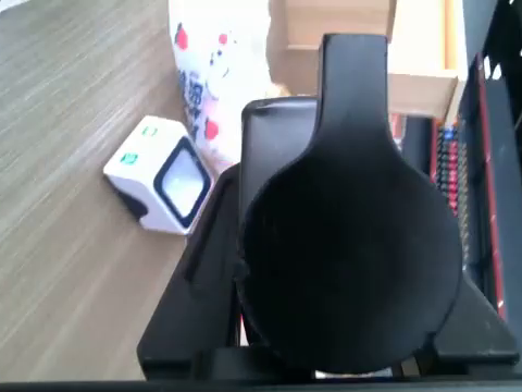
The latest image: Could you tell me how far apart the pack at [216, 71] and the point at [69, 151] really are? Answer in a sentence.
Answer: The straight-line distance between the pack at [216, 71] and the point at [69, 151] is 0.199 m.
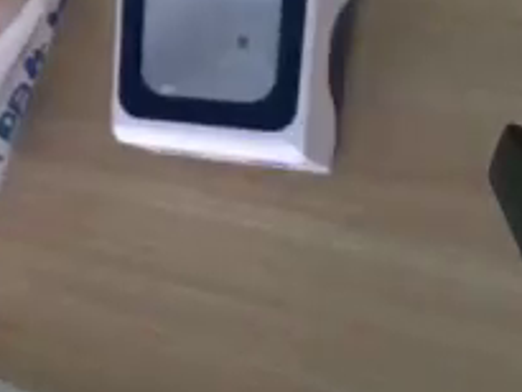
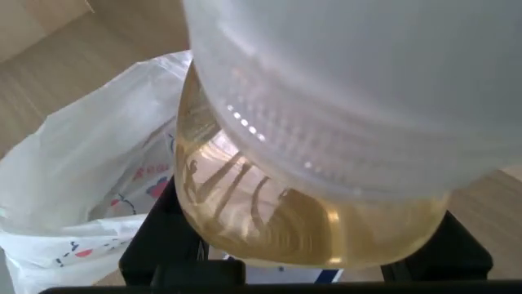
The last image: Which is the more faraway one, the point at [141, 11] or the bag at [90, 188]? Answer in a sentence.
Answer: Of the point at [141, 11] and the bag at [90, 188], the one with the larger depth is the point at [141, 11].
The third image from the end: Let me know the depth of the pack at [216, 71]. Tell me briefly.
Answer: The pack at [216, 71] sits 0.444 m from the camera.
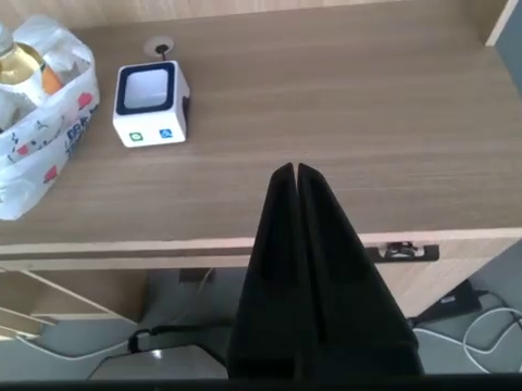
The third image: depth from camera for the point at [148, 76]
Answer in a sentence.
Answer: Looking through the camera, the point at [148, 76] is about 0.387 m away.
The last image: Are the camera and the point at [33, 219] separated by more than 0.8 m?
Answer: no
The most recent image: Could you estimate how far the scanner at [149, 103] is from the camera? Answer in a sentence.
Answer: The photo places the scanner at [149, 103] at a depth of 0.507 m.
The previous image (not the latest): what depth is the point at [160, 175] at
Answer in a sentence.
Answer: Looking through the camera, the point at [160, 175] is about 0.350 m away.
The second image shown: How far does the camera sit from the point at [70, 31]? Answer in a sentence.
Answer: Seen from the camera, the point at [70, 31] lies at a depth of 0.449 m.
